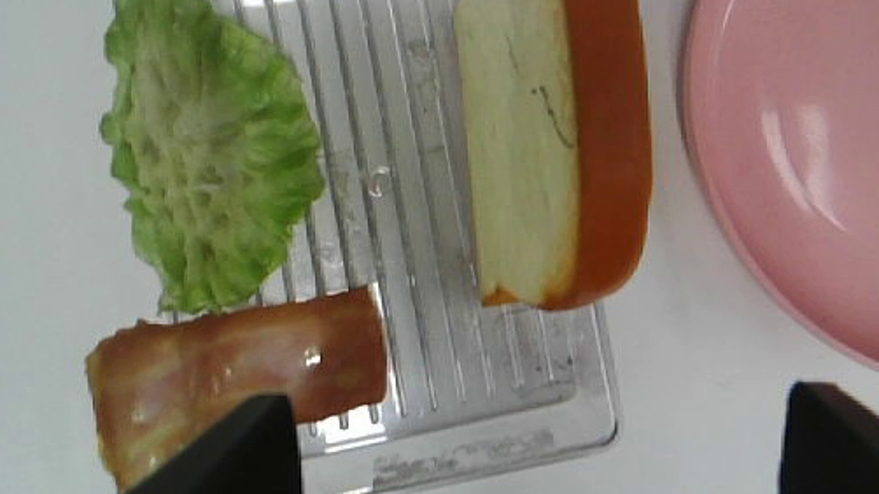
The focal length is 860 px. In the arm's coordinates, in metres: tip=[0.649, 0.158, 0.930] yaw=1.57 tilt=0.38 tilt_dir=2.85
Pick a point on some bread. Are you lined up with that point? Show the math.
Bread: pixel (550, 105)
Going straight down, the gripper lands at: (462, 305)
Offset right in the picture ≈ 0.014 m
Offset up in the picture ≈ 0.059 m
Picture right, in the arm's axes = (cos(yaw), sin(yaw)) = (cos(1.57), sin(1.57)) = (0.001, 1.000)
Picture up, in the arm's axes = (-sin(yaw), cos(yaw)) = (-1.000, 0.001)
Move = offset right × picture right + offset up × picture up = 0.014 × (0.001, 1.000) + 0.059 × (-1.000, 0.001) = (-0.059, 0.014) m
Goal = tip + move = (0.649, 0.158) + (-0.059, 0.014) = (0.590, 0.172) m
Length of the move = √((-0.059)² + 0.014²) = 0.061 m
Lined up (within 0.02 m)? 0.061 ≥ 0.02, so no
